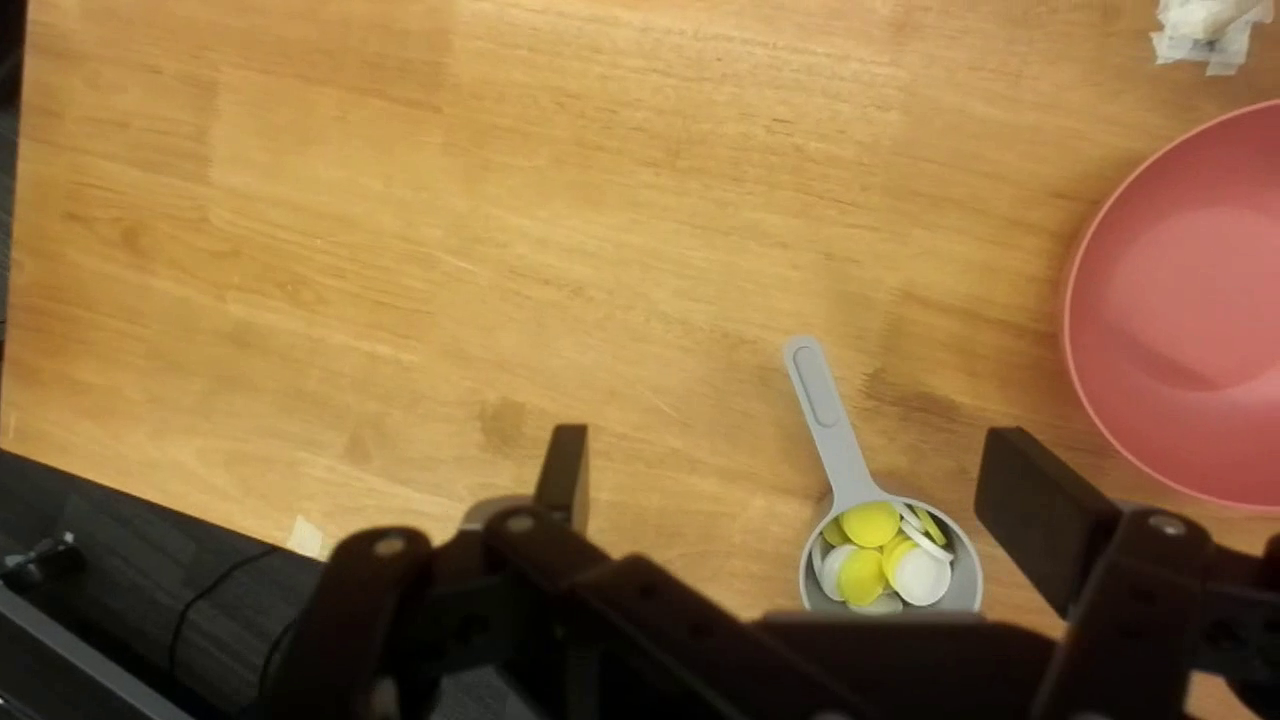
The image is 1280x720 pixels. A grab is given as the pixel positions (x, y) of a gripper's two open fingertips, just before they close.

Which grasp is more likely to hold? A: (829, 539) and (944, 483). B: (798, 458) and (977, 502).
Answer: B

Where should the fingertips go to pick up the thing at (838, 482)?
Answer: [[800, 446], [865, 404]]

